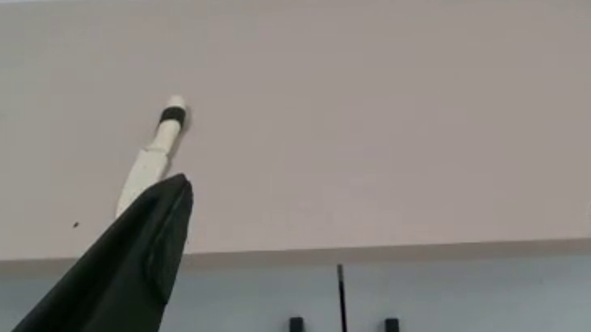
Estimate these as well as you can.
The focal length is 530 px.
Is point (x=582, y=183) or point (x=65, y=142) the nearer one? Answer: Point (x=582, y=183).
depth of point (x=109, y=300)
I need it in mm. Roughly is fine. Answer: Roughly 86 mm.
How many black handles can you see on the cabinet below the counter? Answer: Two
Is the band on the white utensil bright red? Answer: No, it's black
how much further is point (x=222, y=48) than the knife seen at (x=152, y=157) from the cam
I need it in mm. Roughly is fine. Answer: Roughly 171 mm.
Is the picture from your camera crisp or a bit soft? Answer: A bit soft
